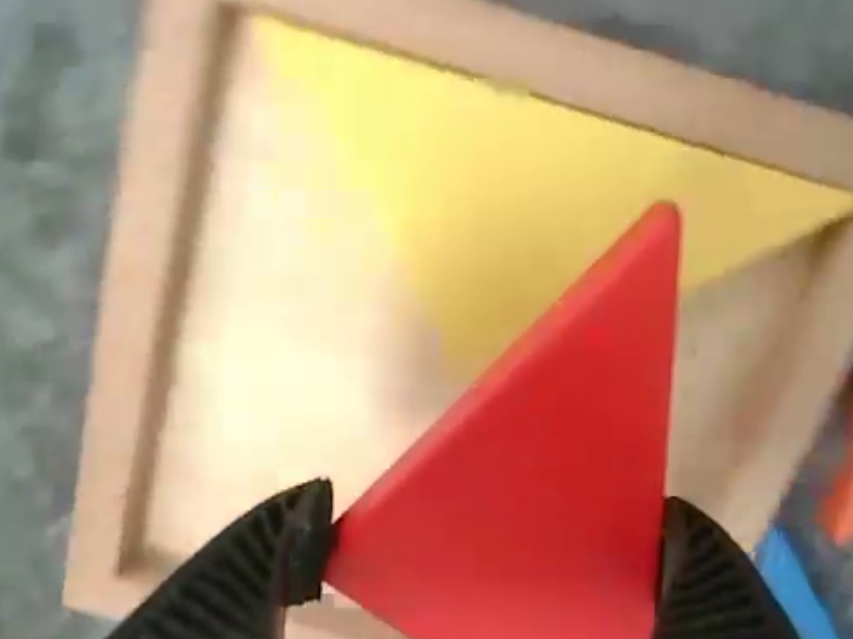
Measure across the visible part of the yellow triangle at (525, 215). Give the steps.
Real span ≈ 4.6 cm
Edges: (479, 369), (558, 106)
Apparent span = √((558 − 479)² + (369 − 106)²) = 275 px
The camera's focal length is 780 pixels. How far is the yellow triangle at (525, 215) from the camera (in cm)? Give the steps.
Distance from the camera = focal length × real span / apparent span = 780 × 4.6 / 275 = 13.0 cm
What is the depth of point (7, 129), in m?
0.14
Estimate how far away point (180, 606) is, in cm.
9.5
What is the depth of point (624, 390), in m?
0.11
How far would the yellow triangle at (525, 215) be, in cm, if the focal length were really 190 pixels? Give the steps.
Distance from the camera = focal length × real span / apparent span = 190 × 4.6 / 275 = 3.2 cm
